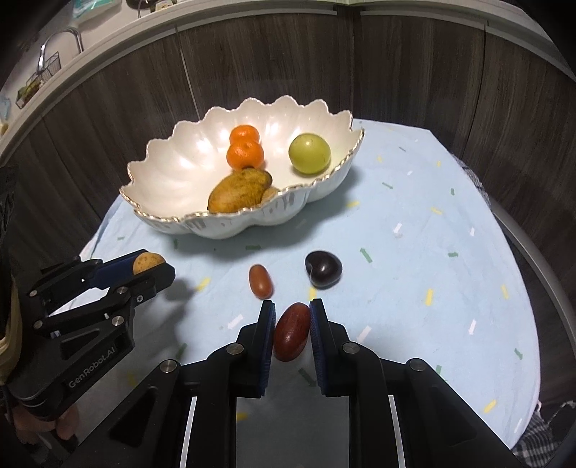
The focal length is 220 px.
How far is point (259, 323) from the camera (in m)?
0.10
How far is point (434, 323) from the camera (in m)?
0.14
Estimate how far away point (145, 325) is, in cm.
15.9
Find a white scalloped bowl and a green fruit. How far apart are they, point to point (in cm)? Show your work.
White scalloped bowl: pixel (171, 185), depth ≈ 25.8 cm
Green fruit: pixel (309, 152), depth ≈ 22.4 cm
Gap across the image ≈ 18.1 cm
Depth gap = 25.8 - 22.4 = 3.4 cm
Straight-line distance = √(gap across the image² + depth gap²) = √(18.1² + 3.4²) = 18.4 cm
